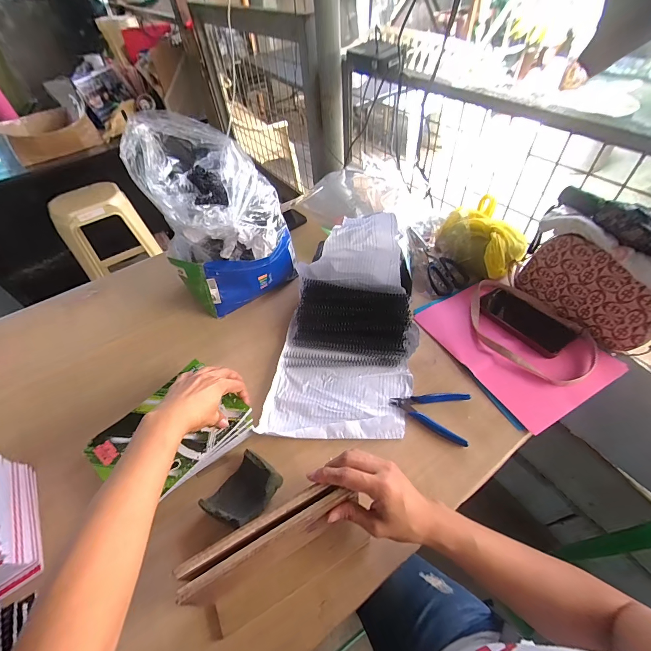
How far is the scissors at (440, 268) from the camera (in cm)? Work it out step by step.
Edges: (407, 234), (468, 285)
True size parallel to the image plane: about 18.0 cm
Apparent size = sqrt((468 - 407)^2 + (285 - 234)^2) = 80 px
Focal length: about 320 px
Distance from the camera = focal length * true size / apparent size = 320 * 18.0 / 80 = 72.0 cm
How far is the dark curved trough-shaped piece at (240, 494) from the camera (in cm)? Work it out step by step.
Edges: (269, 464), (217, 520)
True size parallel to the image plane: about 10.6 cm
Apparent size = sqrt((269 - 217)^2 + (520 - 464)^2) = 76 px
Distance from the camera = focal length * true size / apparent size = 320 * 10.6 / 76 = 44.6 cm
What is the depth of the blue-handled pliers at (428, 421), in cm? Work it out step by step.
Edges: (390, 399), (470, 399)
True size parallel to the image plane: about 13.1 cm
Apparent size = 470 - 390 = 80 px
Distance from the camera = focal length * true size / apparent size = 320 * 13.1 / 80 = 52.4 cm
